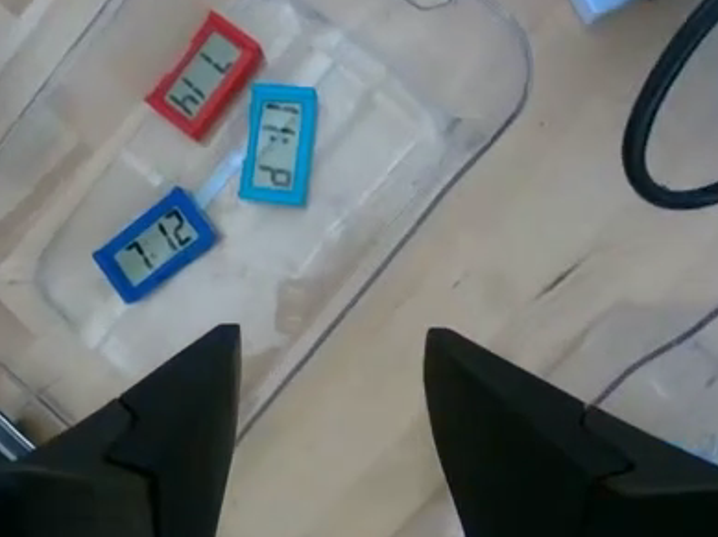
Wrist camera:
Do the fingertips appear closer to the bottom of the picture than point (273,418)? No.
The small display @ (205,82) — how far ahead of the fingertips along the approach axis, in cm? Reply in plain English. Along where the gripper points, the separation between its tips and the small display @ (205,82) is 24.1 cm.
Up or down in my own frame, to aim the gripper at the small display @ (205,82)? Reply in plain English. In gripper coordinates, pointing straight at the small display @ (205,82) requires the gripper to move up.
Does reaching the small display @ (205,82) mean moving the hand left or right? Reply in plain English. To bring the tool in line with the small display @ (205,82), nudge it left.
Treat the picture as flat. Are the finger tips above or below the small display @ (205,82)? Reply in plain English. In the picture, the finger tips are below the small display @ (205,82).
